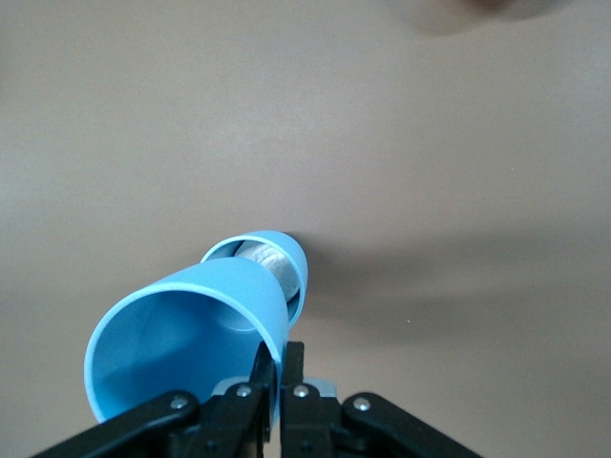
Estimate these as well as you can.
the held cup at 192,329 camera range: 8 inches
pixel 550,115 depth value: 12 inches
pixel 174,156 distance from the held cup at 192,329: 8 inches
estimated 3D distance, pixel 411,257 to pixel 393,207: 2 inches
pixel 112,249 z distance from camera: 15 inches
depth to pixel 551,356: 14 inches
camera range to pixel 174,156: 14 inches
